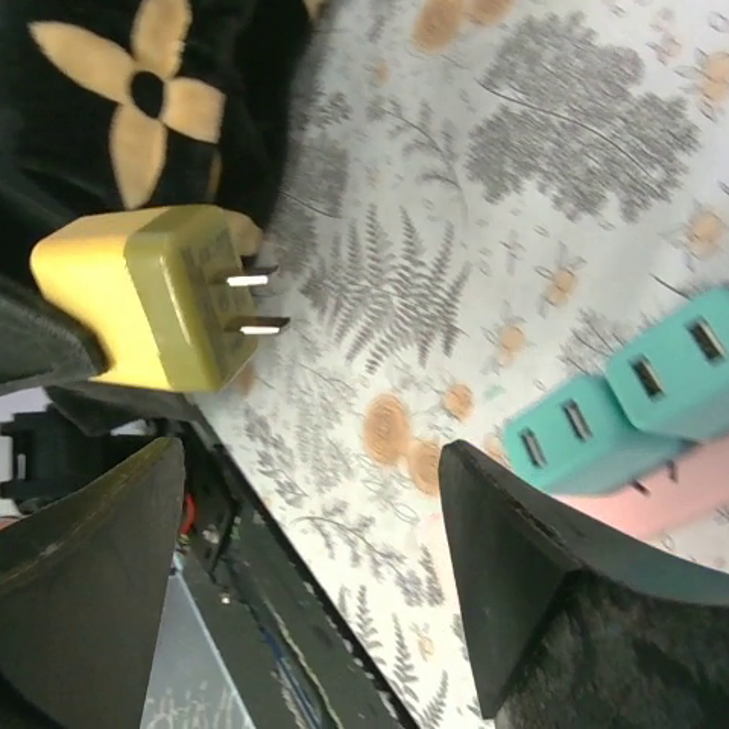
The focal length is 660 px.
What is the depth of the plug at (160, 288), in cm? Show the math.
Real span ≈ 4.9 cm
Endpoints: (114, 213), (221, 387)
Span in the image = √((221 − 114)² + (387 − 213)²) = 204 px
Distance from the camera = focal length × real span / span in the image = 660 × 4.9 / 204 = 15.9 cm
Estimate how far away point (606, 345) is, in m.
0.270
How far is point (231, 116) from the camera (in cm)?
46.1
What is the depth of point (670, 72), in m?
0.258
